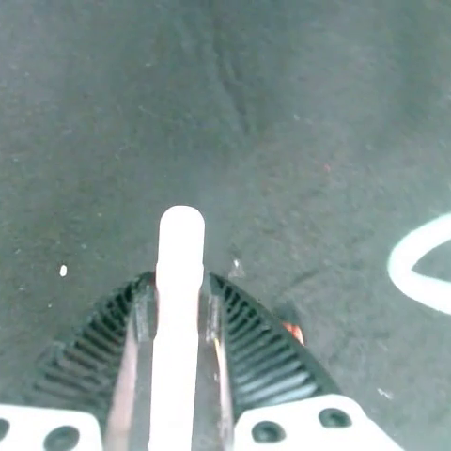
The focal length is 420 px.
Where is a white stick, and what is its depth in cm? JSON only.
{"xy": [180, 270], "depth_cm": 12.5}
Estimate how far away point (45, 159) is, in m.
0.157
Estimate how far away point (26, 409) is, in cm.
7.6
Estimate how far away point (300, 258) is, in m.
0.179
